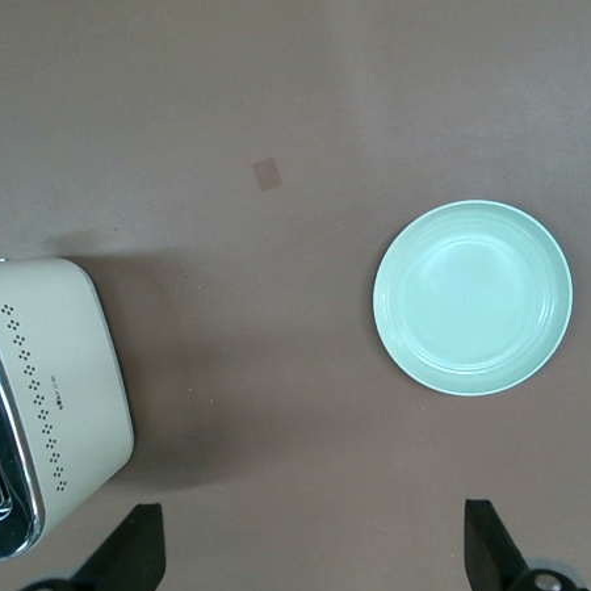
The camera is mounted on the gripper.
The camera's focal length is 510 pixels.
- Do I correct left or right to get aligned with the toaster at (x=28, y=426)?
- left
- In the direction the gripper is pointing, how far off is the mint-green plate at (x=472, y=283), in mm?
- 372 millimetres
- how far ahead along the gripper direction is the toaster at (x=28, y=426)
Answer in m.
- 0.244 metres
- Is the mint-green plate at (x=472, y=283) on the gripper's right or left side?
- right
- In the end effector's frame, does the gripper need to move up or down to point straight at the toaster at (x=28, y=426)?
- down
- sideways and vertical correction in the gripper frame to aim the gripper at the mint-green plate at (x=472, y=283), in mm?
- right: 137 millimetres and up: 69 millimetres
